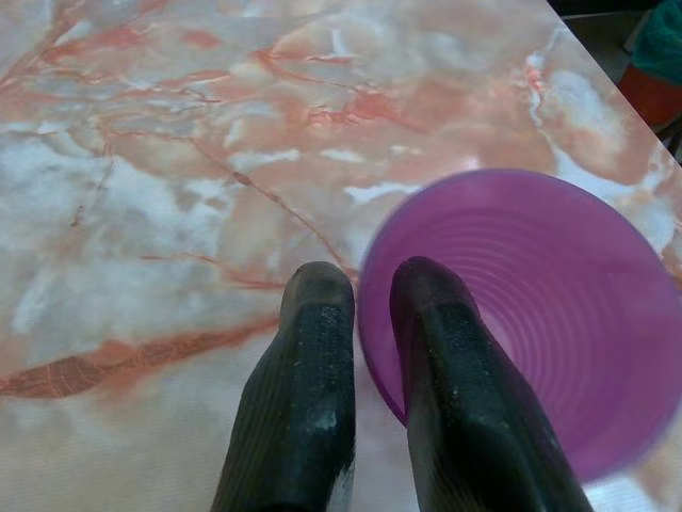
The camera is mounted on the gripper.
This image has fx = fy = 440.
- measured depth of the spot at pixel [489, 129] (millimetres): 261
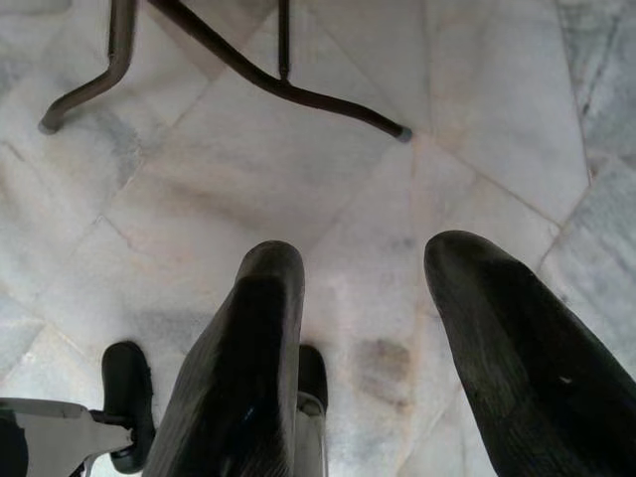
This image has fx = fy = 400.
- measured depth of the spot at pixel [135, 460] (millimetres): 590
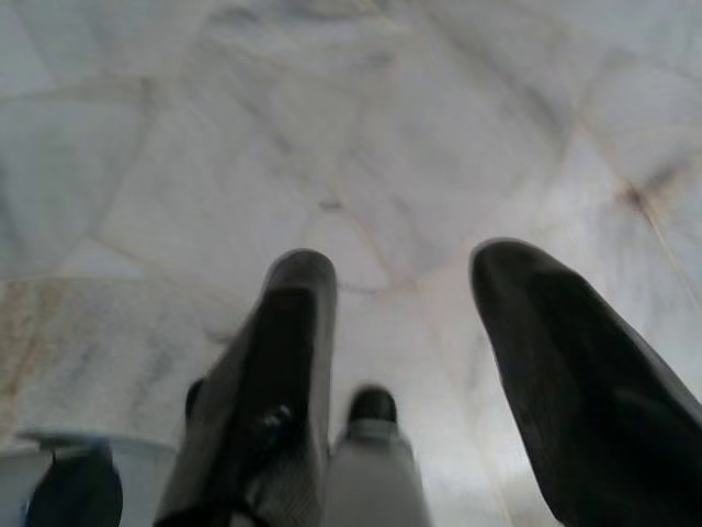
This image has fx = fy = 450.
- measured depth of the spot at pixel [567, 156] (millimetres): 696
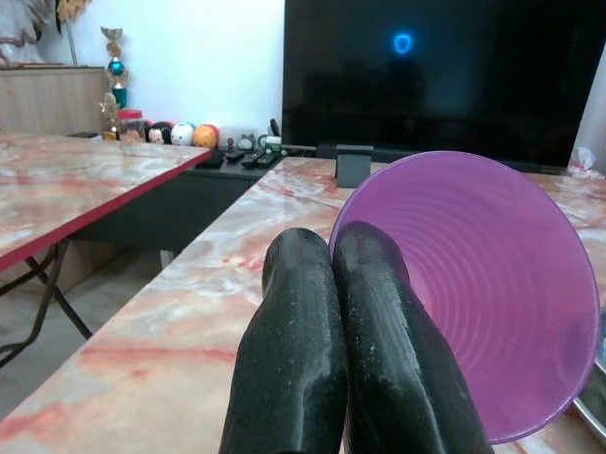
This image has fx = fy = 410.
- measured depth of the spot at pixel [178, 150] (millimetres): 1051
